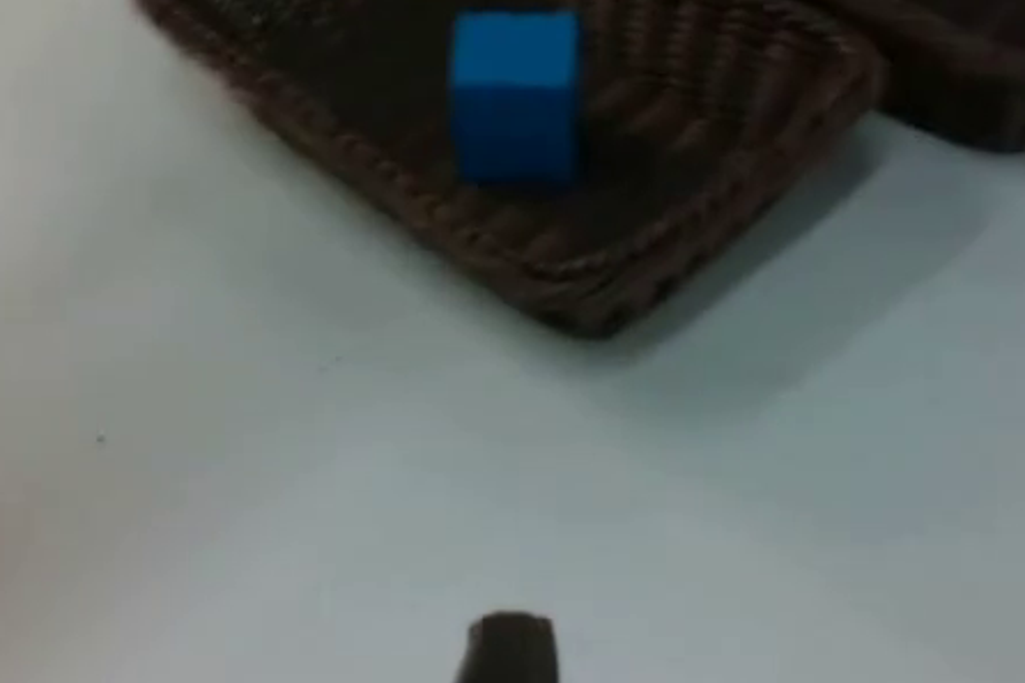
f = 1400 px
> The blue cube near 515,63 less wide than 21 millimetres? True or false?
false
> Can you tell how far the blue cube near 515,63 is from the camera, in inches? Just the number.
21.9
